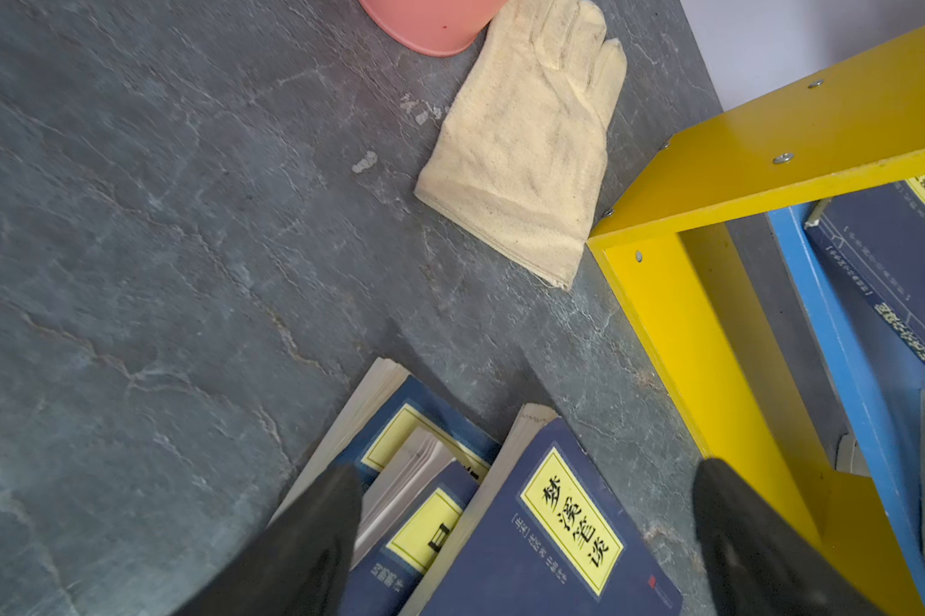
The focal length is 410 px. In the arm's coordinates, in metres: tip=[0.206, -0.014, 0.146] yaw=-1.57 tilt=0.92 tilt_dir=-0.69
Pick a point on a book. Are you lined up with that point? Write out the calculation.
Book: pixel (545, 553)
Spot straight below the gripper: (328, 412)
Offset right in the image ≈ 0.109 m
Offset up in the image ≈ -0.075 m
Image right, in the arm's axes = (cos(yaw), sin(yaw)) = (cos(-1.57), sin(-1.57)) = (0.001, -1.000)
Image up, in the arm's axes = (-sin(yaw), cos(yaw)) = (1.000, 0.001)
Move = offset right × image right + offset up × image up = 0.109 × (0.001, -1.000) + (-0.075) × (1.000, 0.001) = (-0.075, -0.109) m
Goal = tip + move = (0.206, -0.014) + (-0.075, -0.109) = (0.131, -0.123) m
Distance to move = √((-0.075)² + (-0.109)²) = 0.132 m
Lined up (within 0.02 m)? 0.132 ≥ 0.02, so no
